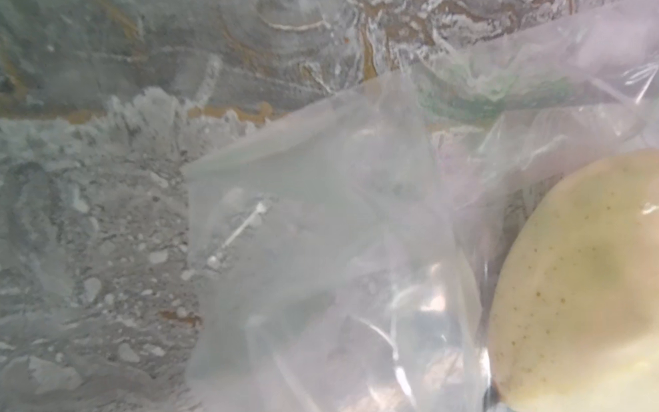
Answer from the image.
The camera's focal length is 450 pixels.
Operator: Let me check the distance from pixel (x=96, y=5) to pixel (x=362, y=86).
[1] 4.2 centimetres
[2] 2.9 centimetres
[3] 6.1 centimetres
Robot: 3
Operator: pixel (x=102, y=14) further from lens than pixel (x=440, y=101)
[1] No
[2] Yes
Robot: 1
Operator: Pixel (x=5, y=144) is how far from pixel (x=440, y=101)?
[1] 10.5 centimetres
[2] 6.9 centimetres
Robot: 1
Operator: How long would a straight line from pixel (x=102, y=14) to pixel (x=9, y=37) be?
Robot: 1.8 centimetres
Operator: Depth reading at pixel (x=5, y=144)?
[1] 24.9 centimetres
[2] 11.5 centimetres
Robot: 2
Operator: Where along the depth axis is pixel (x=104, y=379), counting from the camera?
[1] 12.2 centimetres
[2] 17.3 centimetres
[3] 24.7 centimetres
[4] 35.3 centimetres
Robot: 1
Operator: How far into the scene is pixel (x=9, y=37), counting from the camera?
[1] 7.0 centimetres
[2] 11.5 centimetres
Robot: 2
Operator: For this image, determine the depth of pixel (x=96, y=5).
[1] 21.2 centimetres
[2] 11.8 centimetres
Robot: 2
